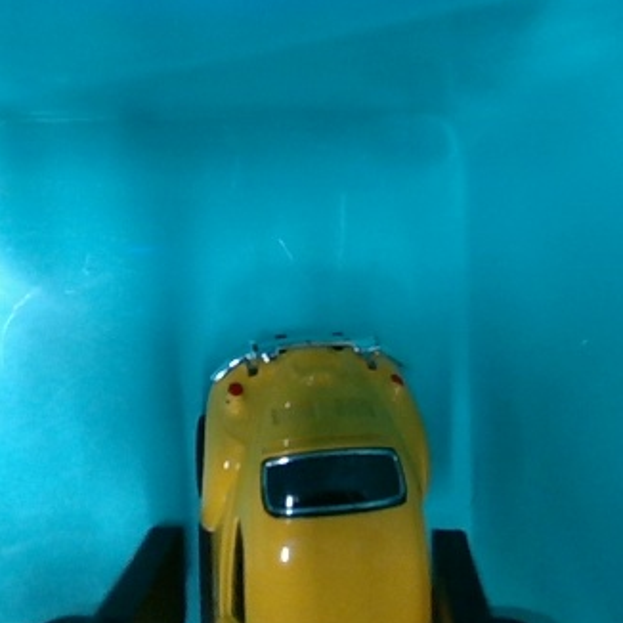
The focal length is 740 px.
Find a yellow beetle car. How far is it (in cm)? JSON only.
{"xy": [316, 537], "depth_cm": 12.4}
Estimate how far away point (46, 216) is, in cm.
14.4
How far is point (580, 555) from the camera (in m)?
0.147
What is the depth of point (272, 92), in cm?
13.8
